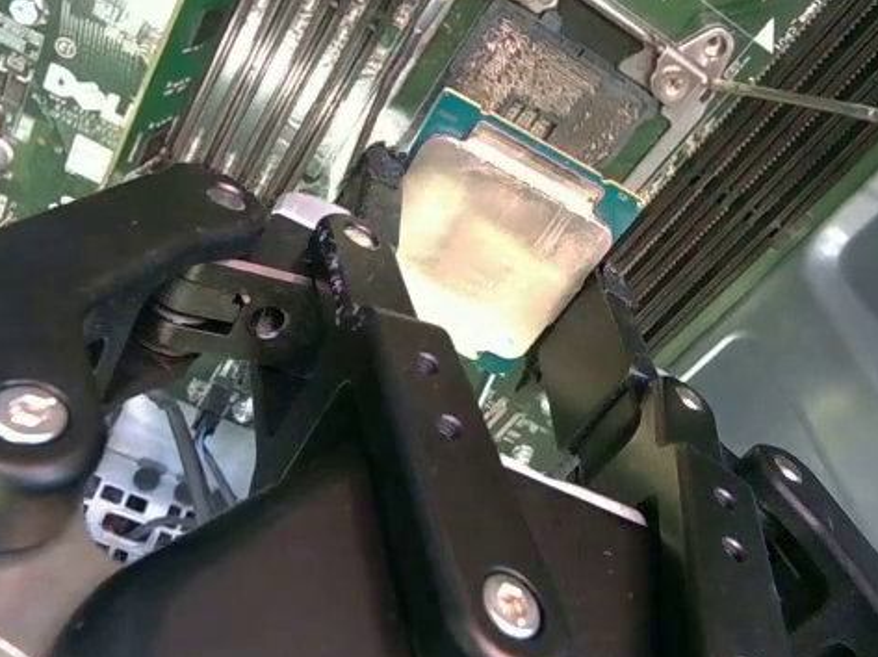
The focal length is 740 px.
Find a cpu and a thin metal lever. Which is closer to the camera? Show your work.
Cpu: pixel (496, 245), depth ≈ 14.2 cm
Thin metal lever: pixel (849, 108), depth ≈ 18.5 cm
Compare the depths: 14.2 < 18.5
Answer: cpu
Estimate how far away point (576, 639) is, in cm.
7.0
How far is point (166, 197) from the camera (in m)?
0.10
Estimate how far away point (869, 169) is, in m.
0.20
